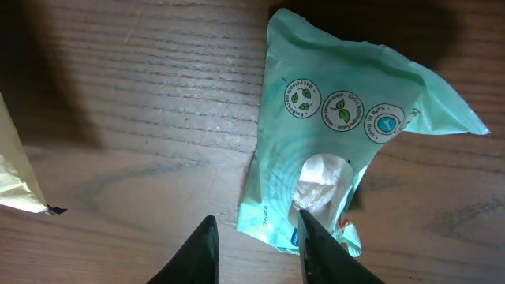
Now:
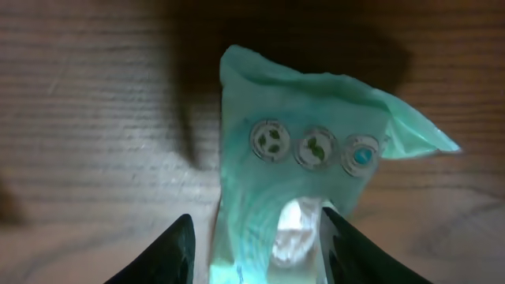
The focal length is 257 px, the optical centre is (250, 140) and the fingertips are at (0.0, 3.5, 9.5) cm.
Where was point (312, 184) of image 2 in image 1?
[334, 143]
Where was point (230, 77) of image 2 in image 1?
[275, 38]
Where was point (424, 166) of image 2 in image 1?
[460, 146]
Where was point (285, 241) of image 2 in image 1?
[307, 191]
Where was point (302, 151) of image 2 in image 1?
[329, 112]
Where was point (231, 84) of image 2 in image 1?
[275, 44]
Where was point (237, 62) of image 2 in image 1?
[282, 25]
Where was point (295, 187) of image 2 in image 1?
[319, 143]
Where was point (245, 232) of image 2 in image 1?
[273, 177]
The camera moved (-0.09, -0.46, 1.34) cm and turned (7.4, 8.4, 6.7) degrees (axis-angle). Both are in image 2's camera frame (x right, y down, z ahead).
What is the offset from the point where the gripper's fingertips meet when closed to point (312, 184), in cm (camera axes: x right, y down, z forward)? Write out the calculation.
In image 1: (334, 143)
Lens distortion: small, but the point shifts too little to triangulate reliably
Depth by eye ≈ 8.8 cm
Right of the camera = (x - centre x) · depth / focal length = (312 - 250) · 8.8 / 257 = 2.1 cm
Down from the camera = (y - centre y) · depth / focal length = (184 - 140) · 8.8 / 257 = 1.5 cm
From the fingertips = (right, down, depth) - fingertips = (2.1, 1.5, 8.8) - (0.0, 3.5, 9.5) = (2.1, -2.0, -0.7) cm
Between the fingers? no
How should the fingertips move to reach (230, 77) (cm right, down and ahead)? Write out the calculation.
In image 1: (275, 38)
Lens distortion: small
With the camera's turn undone = (275, 38) rotated by (-7.4, -8.4, -6.7) degrees = (227, 75)
Disparity in x = 227 - 230 = -3 px, too small to triangulate
Depth by eye ≈ 8.9 cm
Right of the camera = (x - centre x) · depth / focal length = (230 - 250) · 8.9 / 257 = -0.7 cm
Down from the camera = (y - centre y) · depth / focal length = (77 - 140) · 8.9 / 257 = -2.2 cm
From the fingertips = (right, down, depth) - fingertips = (-0.7, -2.2, 8.9) - (0.0, 3.5, 9.5) = (-0.7, -5.7, -0.6) cm
Between the fingers? no
